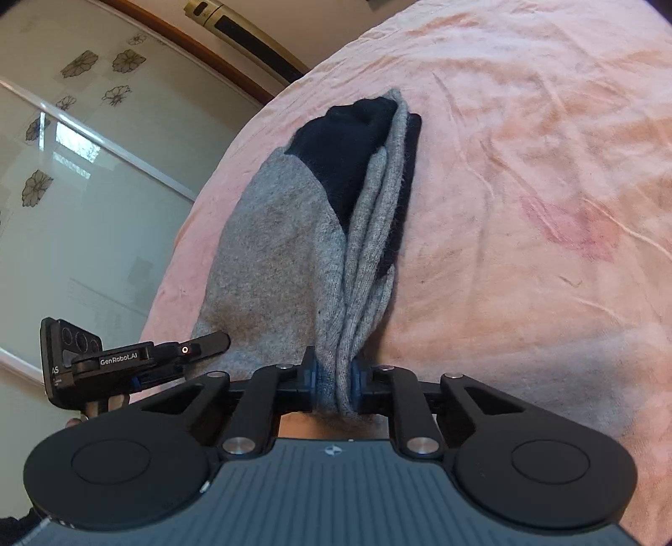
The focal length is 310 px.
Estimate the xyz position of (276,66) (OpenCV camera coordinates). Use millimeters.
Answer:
(-228, -881, 1051)

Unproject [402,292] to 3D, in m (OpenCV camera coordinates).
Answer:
(0.037, 0.006, 0.163)

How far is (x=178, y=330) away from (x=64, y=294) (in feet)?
1.91

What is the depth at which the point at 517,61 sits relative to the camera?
0.16 metres

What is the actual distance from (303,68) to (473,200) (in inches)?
50.74

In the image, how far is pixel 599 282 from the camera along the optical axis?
0.09 metres

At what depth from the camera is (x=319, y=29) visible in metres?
1.03

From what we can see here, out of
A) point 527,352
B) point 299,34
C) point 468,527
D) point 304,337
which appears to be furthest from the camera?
point 299,34

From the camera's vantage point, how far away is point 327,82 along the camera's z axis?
1.492ft

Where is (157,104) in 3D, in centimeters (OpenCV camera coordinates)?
(-72.2, -73.0, 99.5)

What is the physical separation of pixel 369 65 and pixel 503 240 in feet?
1.20

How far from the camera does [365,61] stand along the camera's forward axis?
0.38m

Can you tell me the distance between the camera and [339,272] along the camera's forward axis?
0.16 meters

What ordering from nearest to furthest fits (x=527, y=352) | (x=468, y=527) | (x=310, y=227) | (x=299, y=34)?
(x=468, y=527) < (x=527, y=352) < (x=310, y=227) < (x=299, y=34)

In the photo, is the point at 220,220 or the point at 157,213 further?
the point at 157,213

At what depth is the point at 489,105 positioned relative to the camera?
0.17 meters

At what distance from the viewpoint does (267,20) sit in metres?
0.98

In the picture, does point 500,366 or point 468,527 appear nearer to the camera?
point 468,527

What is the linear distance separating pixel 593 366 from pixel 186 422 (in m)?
0.13

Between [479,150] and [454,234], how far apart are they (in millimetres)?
62

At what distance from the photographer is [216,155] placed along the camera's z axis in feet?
3.85

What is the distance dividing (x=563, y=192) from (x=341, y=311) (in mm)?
122

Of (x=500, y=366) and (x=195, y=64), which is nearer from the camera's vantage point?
(x=500, y=366)
